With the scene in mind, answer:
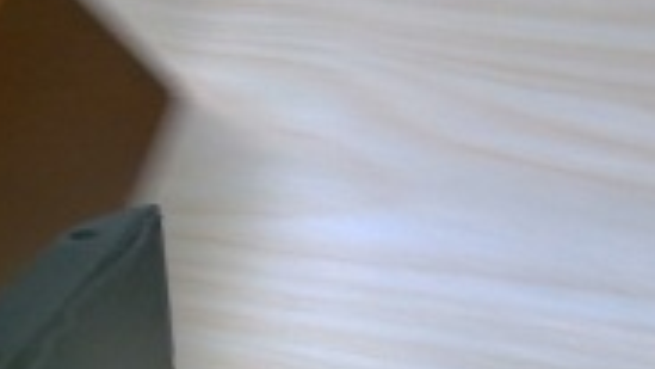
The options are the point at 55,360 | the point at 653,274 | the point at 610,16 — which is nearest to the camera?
the point at 55,360

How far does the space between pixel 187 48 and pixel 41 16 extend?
0.05 m

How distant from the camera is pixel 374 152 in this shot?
176 mm

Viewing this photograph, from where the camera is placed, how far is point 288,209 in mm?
178

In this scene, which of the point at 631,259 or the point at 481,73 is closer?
the point at 631,259

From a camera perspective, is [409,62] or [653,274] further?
[409,62]

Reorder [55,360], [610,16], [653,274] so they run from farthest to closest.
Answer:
[610,16], [653,274], [55,360]

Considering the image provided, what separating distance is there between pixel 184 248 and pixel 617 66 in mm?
105

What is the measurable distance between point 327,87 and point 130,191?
0.172 ft

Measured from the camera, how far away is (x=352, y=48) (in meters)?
0.19

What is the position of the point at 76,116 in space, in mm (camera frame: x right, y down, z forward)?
(-53, -14, 170)

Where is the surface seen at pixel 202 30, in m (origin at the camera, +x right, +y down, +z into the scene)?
(-0.032, -0.040, 0.208)

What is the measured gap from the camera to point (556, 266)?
5.97 inches

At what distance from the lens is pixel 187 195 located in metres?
0.19

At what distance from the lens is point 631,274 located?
0.479ft

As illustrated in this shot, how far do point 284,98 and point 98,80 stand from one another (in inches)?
1.68

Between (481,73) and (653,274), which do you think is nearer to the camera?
(653,274)

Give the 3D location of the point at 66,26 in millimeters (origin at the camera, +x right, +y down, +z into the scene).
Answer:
(-53, -32, 164)

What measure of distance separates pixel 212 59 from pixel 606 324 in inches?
4.60

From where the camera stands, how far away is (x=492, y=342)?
15.0cm

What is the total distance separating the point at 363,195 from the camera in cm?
17.3

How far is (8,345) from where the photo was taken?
0.228ft
